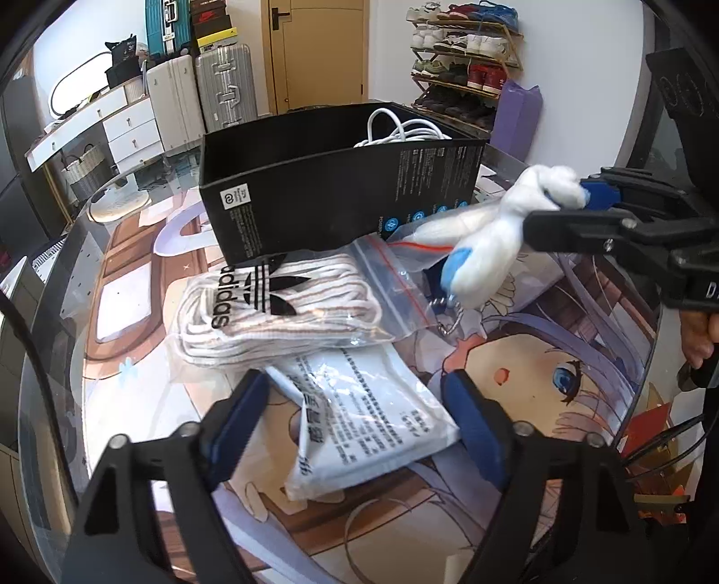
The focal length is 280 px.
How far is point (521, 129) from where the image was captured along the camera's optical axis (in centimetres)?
101.1

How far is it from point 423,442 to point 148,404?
13.7 centimetres

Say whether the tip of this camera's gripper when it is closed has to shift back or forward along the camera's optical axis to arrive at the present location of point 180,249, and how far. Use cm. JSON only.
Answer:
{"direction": "forward", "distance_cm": 5.6}

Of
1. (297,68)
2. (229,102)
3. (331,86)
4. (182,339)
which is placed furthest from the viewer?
(331,86)

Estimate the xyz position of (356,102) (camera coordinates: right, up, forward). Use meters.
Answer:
(-0.009, 1.835, 2.110)

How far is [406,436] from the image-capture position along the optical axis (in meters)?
0.090

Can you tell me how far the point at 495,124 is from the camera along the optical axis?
3.467ft

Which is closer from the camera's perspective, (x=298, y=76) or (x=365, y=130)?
(x=365, y=130)

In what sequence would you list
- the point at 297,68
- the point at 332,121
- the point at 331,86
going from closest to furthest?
the point at 332,121 → the point at 297,68 → the point at 331,86

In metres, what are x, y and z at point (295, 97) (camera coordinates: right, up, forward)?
(-0.526, 1.692, 1.828)

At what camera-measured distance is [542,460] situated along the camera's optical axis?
53mm

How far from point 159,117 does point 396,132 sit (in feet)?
5.818

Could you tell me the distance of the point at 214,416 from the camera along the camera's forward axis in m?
0.076

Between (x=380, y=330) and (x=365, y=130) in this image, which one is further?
(x=365, y=130)

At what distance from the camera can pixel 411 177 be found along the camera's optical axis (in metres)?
0.149

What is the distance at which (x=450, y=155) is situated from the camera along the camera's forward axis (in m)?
0.148

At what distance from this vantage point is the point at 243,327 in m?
0.104

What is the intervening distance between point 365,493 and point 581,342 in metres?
0.158

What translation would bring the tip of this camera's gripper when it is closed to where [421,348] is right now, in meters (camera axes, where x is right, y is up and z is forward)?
(0.033, 0.009, 0.006)

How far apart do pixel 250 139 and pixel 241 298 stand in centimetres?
15.0

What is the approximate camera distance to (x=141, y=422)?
10.1 cm

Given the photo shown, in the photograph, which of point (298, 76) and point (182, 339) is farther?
point (298, 76)

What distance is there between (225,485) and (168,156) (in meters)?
1.918

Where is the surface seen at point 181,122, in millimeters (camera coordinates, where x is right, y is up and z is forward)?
(-1074, 1075, 1165)

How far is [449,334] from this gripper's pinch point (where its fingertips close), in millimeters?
53

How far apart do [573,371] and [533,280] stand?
2.84 inches

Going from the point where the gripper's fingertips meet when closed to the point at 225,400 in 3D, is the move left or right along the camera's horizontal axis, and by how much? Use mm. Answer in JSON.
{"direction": "left", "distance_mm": 47}
